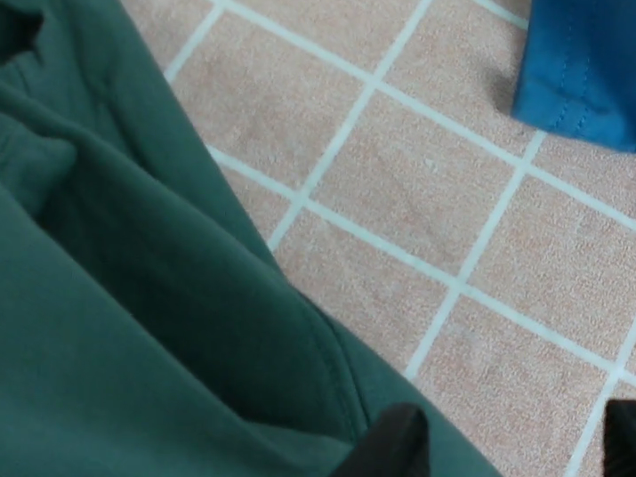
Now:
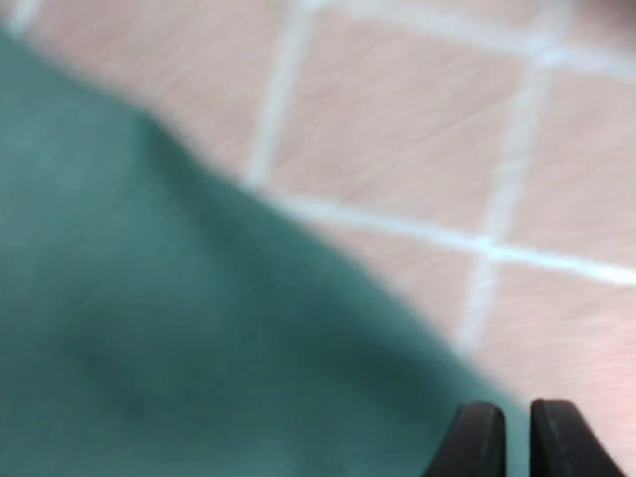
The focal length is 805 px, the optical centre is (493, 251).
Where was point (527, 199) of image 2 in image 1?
out of view
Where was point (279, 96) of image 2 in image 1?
out of view
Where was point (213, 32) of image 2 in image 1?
[614, 256]
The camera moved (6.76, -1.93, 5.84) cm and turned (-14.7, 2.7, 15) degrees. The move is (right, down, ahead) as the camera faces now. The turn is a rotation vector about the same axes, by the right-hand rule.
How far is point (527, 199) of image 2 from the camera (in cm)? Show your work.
In image 1: out of view, so can't triangulate
Depth ≈ 16.0 cm
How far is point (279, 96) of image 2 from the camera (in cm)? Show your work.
In image 1: out of view, so can't triangulate
Depth ≈ 15.5 cm
